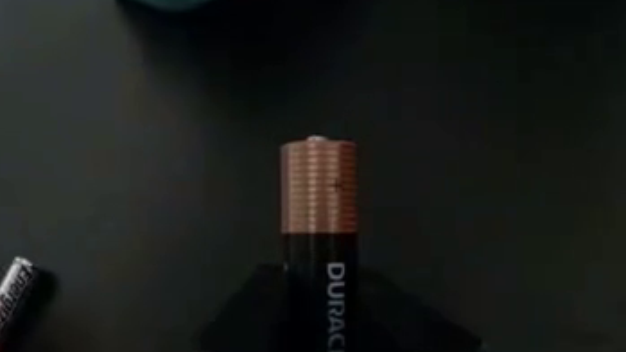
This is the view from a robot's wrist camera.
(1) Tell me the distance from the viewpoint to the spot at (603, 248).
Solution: 14.2 centimeters
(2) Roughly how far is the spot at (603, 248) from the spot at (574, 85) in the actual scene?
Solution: 4.8 centimeters
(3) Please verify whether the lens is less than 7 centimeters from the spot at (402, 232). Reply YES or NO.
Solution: NO
